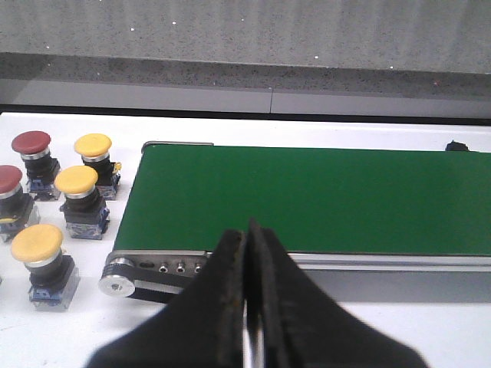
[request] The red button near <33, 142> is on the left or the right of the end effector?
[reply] Left
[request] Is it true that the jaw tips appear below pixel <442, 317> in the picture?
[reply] No
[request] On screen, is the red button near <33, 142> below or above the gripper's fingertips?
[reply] Above
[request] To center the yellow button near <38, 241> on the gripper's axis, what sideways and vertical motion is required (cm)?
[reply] Left 16.5 cm; down 9.2 cm
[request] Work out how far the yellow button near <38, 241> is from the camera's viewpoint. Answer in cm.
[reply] About 31.0 cm
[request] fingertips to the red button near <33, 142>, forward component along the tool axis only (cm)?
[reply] About 29.7 cm
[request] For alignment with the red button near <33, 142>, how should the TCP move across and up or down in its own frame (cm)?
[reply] Left 22.2 cm; down 4.5 cm
